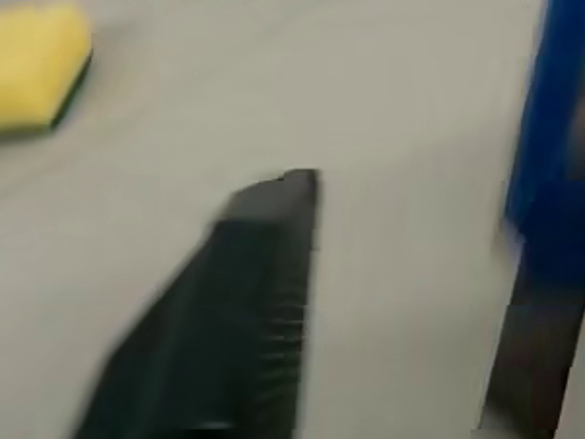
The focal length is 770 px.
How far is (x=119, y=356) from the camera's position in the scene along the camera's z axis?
0.073 metres

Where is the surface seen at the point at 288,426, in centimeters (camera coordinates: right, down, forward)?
(0.0, 2.2, 8.4)

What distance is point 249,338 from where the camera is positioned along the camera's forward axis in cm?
7.0

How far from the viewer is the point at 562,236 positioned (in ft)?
0.263

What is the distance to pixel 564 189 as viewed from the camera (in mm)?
79

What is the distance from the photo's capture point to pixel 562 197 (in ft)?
0.259

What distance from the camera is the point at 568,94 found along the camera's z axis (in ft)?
0.258

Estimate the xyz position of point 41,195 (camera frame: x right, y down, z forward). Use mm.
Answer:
(-87, -9, 285)

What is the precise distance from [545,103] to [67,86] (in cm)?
28.3

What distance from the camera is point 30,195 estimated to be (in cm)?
28.7

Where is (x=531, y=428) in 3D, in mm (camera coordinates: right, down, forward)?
(29, 25, 91)

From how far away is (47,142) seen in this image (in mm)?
313

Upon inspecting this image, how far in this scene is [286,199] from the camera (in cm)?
9.0
